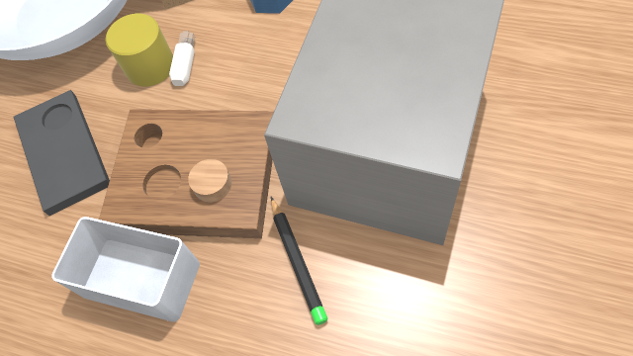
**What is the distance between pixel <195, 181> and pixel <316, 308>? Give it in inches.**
~4.8 inches

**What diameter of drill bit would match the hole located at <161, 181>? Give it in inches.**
~1.1 inches

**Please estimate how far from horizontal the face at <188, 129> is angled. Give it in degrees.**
~0 deg

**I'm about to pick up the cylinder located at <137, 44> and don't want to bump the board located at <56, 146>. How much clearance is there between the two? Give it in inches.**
~1.8 inches

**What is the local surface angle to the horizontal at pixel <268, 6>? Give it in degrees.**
~90 deg

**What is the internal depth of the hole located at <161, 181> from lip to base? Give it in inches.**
~0.3 inches

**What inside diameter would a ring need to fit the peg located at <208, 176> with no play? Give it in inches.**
~1.1 inches

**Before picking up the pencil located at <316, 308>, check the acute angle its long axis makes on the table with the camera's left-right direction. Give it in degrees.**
~68 deg

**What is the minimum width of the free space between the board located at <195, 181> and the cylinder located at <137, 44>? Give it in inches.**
~1.4 inches

